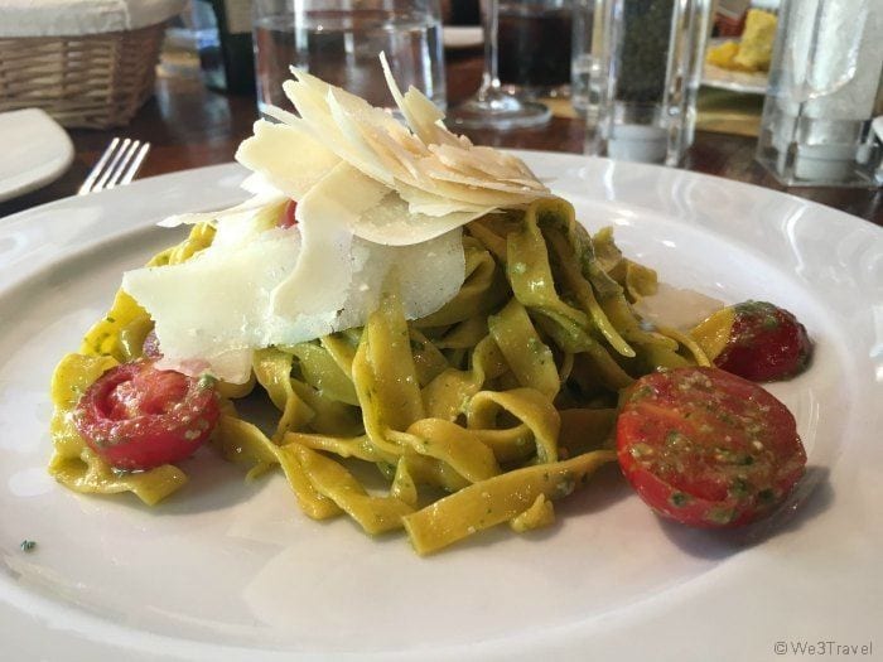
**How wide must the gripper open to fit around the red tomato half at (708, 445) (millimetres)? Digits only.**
34

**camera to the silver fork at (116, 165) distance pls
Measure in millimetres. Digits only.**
383

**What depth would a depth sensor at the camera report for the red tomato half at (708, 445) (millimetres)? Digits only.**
223

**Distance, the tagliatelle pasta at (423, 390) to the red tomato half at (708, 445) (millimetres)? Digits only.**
62

